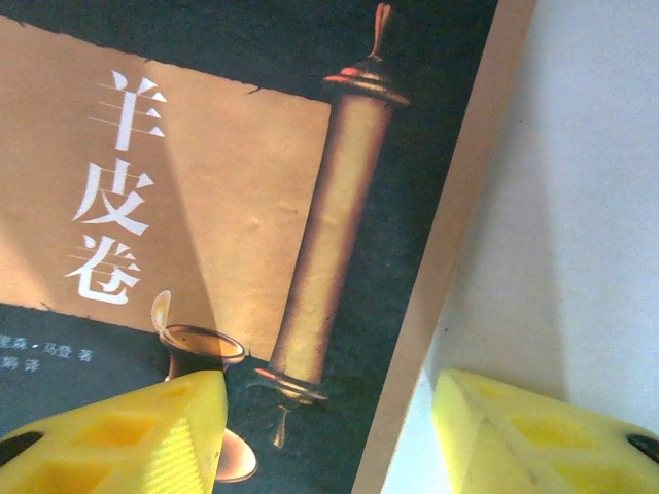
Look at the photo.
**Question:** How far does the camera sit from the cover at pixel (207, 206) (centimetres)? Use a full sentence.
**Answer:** The estimated depth of the cover at pixel (207, 206) from the camera is 8.5 centimetres.

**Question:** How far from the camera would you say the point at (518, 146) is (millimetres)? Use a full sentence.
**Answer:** The point at (518, 146) lies at roughly 85 millimetres from the camera.

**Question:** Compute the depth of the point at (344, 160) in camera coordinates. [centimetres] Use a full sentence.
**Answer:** The camera is separated from the point at (344, 160) by 8.1 centimetres.

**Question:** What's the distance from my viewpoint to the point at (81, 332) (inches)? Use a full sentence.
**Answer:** Relative to the camera, the point at (81, 332) sits at a depth of 3.7 inches.

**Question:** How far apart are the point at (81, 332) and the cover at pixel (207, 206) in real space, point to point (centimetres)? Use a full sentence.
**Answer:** The cover at pixel (207, 206) lies at a distance from the point at (81, 332) of about 4.4 centimetres.

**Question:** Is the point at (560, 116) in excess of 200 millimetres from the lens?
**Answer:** No

